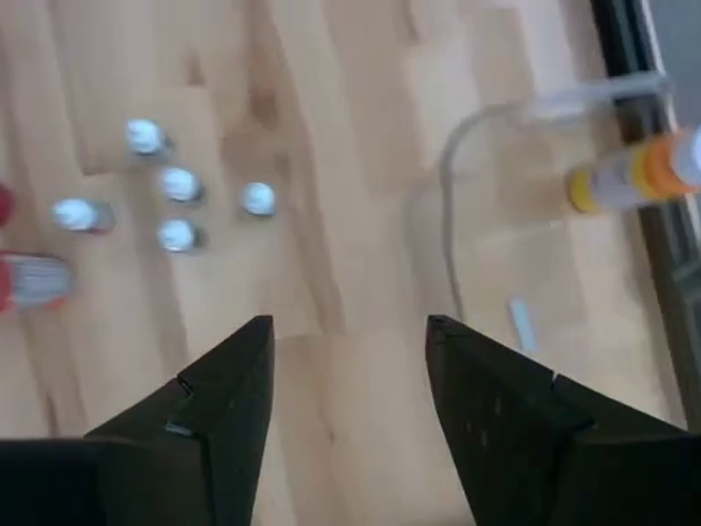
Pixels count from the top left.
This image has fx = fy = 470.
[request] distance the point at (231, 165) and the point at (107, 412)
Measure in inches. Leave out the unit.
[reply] 6.9
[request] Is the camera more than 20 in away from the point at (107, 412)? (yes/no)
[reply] No
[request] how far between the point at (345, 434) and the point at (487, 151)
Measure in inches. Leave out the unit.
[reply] 8.2
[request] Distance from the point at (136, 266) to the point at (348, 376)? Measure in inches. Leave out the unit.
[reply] 6.0
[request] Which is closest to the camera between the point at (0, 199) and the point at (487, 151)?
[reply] point at (0, 199)
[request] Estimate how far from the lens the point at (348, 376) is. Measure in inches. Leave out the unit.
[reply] 12.0
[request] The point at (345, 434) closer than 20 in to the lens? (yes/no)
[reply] Yes
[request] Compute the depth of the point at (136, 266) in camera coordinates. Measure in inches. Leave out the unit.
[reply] 11.4
